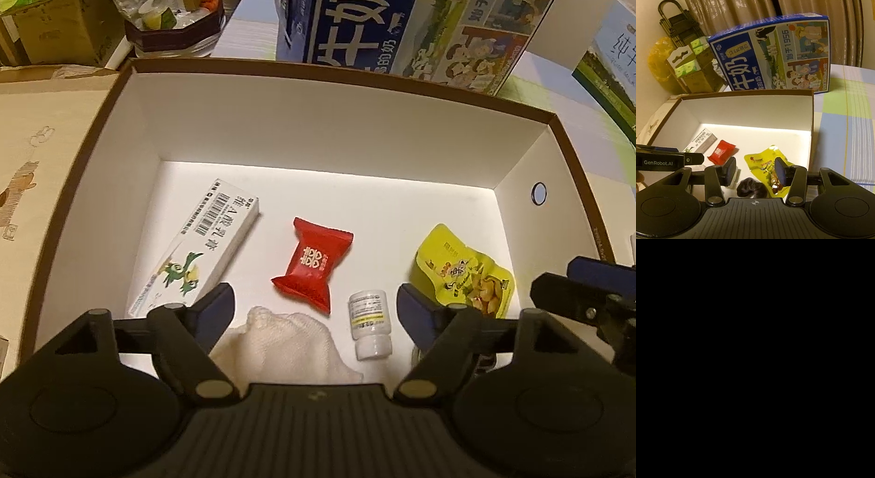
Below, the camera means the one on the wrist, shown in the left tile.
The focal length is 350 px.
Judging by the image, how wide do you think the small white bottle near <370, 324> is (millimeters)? Around 29 mm across.
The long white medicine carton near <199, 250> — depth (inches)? That's 9 in.
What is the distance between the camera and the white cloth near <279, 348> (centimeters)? 18 cm from the camera.
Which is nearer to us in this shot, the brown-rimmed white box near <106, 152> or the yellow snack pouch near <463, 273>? The brown-rimmed white box is the nearer one.
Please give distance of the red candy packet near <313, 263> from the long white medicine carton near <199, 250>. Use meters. Roughly 0.08 m.
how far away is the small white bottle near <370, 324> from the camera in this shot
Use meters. The small white bottle near <370, 324> sits about 0.23 m away.
